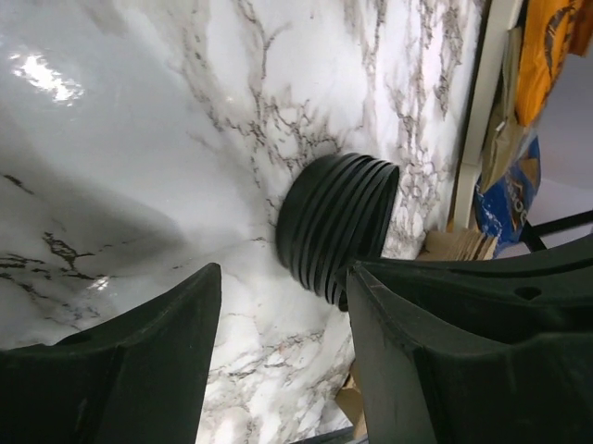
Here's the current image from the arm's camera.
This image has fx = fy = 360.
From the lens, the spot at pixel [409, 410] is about 2.6 in away.
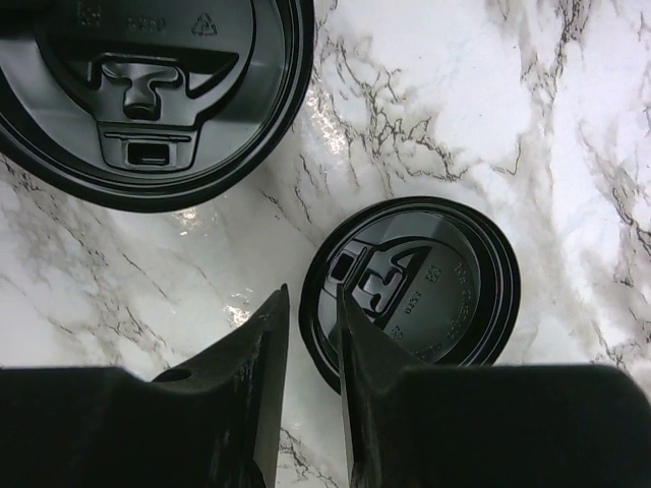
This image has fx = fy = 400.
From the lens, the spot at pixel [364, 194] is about 7.1 in away.
